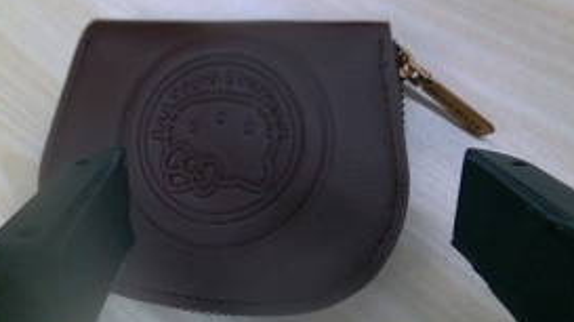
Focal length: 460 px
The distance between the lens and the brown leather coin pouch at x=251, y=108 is 13 centimeters.
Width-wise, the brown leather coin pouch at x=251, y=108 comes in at 11 centimeters.
